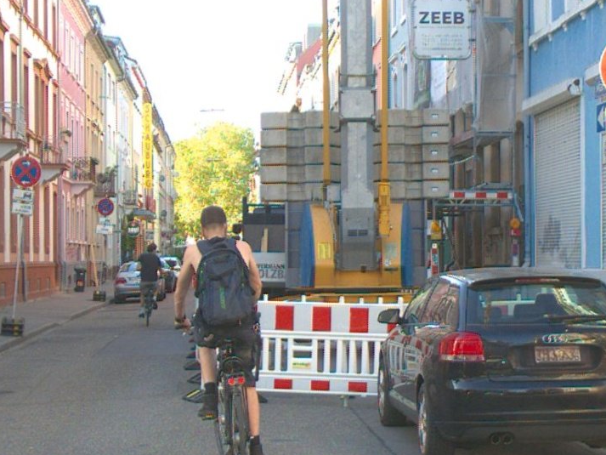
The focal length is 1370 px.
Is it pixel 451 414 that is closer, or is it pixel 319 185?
pixel 451 414

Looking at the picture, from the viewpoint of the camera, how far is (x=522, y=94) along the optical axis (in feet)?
86.1

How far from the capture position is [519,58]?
25505mm

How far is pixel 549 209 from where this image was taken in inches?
941

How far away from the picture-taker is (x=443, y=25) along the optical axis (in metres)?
25.3

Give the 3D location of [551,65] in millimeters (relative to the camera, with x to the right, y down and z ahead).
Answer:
(4353, -2705, 24026)

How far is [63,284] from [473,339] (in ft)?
146

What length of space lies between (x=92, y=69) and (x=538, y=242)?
46.8 m

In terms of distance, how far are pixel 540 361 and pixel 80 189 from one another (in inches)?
1949

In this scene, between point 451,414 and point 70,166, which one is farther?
point 70,166

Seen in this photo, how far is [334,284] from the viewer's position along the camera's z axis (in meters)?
21.7

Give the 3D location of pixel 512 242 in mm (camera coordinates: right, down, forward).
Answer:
(4173, 298, 27185)

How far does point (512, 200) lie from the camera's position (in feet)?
83.2

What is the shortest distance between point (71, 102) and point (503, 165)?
110 ft

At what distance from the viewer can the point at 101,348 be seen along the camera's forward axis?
2408 cm

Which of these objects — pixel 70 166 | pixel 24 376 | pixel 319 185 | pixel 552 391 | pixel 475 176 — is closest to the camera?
pixel 552 391

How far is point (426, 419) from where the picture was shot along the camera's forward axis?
34.3ft

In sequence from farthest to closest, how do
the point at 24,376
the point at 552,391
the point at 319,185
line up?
the point at 319,185 → the point at 24,376 → the point at 552,391

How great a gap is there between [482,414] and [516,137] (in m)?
17.9

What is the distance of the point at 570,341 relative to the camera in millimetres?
9680

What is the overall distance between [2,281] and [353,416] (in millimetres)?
26364

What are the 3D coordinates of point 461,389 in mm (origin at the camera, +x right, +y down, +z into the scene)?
(1131, 1103, 9757)

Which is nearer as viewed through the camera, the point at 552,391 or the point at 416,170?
the point at 552,391
